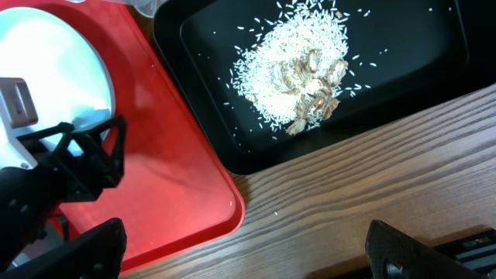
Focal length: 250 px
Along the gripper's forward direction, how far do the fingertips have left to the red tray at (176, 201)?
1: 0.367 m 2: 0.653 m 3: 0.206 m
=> 3
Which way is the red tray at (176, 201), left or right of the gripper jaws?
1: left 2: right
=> 1
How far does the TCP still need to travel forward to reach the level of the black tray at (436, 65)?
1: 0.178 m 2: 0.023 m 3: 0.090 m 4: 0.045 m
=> 1
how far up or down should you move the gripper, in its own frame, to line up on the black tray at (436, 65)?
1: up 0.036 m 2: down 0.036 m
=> 1
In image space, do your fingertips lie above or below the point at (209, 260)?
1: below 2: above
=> 2
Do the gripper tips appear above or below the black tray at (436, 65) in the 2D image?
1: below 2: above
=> 1
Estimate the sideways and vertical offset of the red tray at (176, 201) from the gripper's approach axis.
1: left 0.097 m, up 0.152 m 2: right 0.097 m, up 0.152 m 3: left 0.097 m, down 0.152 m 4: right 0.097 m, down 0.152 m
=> 3
